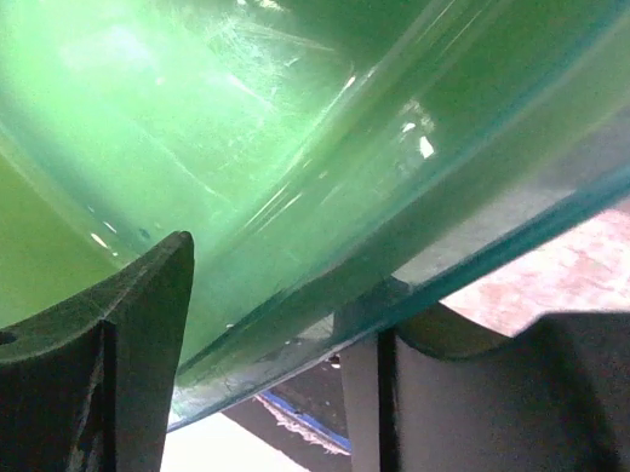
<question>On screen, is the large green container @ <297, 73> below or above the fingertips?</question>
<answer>Above.</answer>
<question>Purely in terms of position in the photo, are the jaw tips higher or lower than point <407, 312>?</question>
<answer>Higher.</answer>
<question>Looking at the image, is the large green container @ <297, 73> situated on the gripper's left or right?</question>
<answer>Right.</answer>
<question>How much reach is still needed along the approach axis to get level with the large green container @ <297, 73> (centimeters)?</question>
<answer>About 7 cm.</answer>
